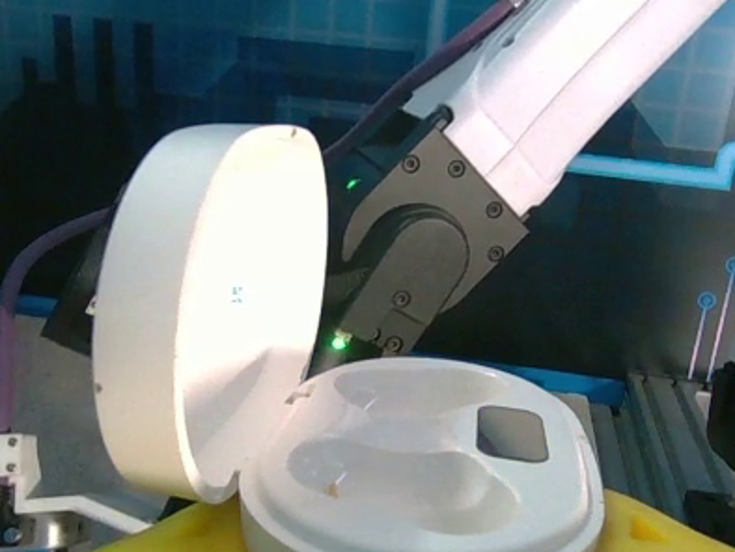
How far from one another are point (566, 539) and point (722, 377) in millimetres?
385

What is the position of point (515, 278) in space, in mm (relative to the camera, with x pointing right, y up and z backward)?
(148, -3, -718)

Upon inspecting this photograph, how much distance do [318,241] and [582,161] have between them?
23.81 inches

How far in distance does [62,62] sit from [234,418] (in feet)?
2.510

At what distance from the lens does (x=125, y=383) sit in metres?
0.062

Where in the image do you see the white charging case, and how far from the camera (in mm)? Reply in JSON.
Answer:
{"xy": [420, 519], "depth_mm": 68}

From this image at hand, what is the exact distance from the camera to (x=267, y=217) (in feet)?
0.319

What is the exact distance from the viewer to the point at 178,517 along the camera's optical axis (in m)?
0.079

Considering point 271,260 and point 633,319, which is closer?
point 271,260

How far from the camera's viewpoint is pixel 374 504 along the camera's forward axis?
6.9cm

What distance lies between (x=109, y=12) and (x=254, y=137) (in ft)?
2.422

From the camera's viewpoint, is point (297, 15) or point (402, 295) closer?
point (402, 295)

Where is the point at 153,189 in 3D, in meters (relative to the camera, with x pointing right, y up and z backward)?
(-0.019, 0.008, -0.065)

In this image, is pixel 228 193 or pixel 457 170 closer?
pixel 228 193

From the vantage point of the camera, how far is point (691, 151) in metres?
0.649

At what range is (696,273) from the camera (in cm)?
68.0

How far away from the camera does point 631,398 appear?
684 mm

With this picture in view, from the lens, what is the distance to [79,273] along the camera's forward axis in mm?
253
